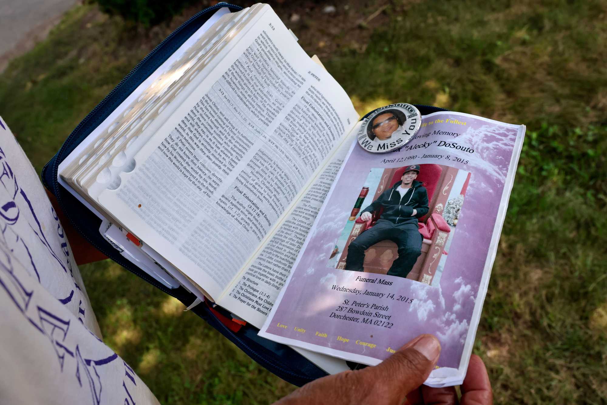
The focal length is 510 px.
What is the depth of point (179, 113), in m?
0.365
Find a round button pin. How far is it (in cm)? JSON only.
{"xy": [389, 128], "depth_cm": 42.2}
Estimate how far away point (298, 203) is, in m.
0.425
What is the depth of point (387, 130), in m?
0.421
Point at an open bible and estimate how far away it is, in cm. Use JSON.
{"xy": [232, 168], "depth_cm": 39.0}
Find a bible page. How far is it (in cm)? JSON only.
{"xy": [232, 156], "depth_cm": 39.1}
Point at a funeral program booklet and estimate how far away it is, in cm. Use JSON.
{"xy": [403, 245], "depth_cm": 35.6}
